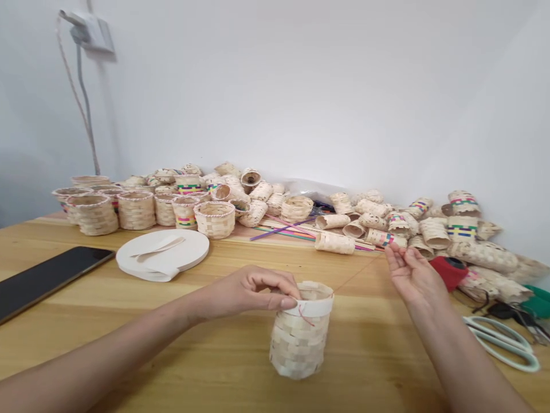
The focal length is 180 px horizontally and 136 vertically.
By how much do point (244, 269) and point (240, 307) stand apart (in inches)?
1.96

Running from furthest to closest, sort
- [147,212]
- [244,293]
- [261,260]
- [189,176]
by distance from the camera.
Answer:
1. [189,176]
2. [147,212]
3. [261,260]
4. [244,293]

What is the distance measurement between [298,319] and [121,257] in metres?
0.35

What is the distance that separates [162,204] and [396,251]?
544mm

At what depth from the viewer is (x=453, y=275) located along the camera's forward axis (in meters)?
0.36

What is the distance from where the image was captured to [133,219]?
1.532 feet

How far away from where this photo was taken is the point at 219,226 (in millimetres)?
452

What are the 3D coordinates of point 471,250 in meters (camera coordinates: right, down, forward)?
(0.465, 0.138, 0.387)

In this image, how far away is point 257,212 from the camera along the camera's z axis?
55.7cm

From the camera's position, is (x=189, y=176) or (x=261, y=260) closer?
(x=261, y=260)

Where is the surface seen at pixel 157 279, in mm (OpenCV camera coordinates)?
(-204, 170, 337)

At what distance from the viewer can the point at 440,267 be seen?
37.7 centimetres

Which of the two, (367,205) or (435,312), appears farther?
(367,205)

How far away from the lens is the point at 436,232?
0.46 metres

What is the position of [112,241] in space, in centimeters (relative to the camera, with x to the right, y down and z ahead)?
(-35.6, 10.3, 43.5)

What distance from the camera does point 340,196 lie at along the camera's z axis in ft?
2.08

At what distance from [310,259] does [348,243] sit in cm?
11.3

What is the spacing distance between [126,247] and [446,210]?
935mm

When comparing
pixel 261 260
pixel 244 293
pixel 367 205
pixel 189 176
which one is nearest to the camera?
pixel 244 293

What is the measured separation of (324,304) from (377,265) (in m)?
0.33

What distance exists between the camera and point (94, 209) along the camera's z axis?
0.40m

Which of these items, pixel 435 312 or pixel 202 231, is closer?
pixel 435 312

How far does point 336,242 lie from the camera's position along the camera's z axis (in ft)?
1.49
